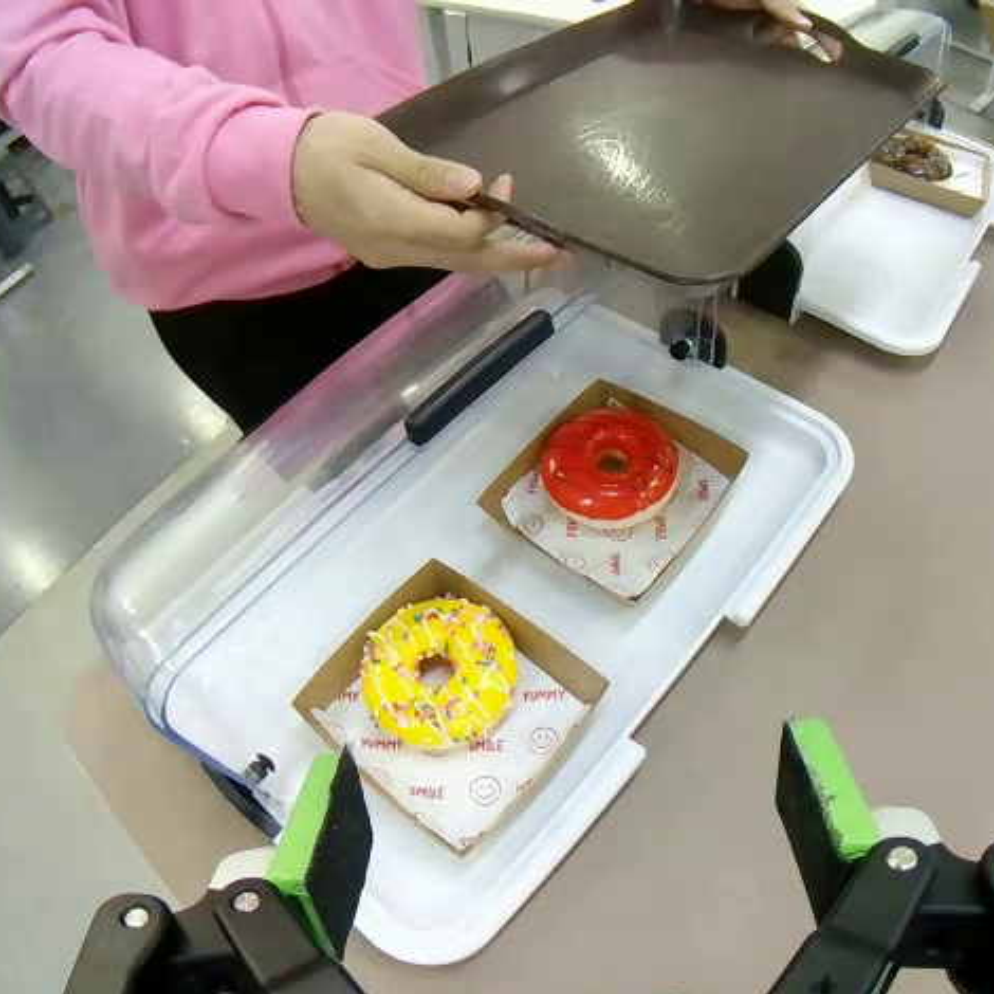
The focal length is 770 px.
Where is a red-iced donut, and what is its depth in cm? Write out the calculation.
Location: (608, 464)
Opposite edges: (540, 468), (677, 468)
Span in the image = 677 - 540 = 137 px
Physical span ~ 9.2 cm
Distance from the camera = focal length * physical span / span in the image = 770 * 9.2 / 137 = 51.7 cm
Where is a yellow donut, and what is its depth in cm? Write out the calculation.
Location: (457, 633)
Opposite edges: (365, 692), (515, 655)
Span in the image = sqrt((515 - 365)**2 + (692 - 655)**2) = 154 px
Physical span ~ 9.0 cm
Distance from the camera = focal length * physical span / span in the image = 770 * 9.0 / 154 = 45.0 cm
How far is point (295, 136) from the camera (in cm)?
35.8
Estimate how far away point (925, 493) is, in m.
0.525
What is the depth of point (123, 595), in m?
0.311
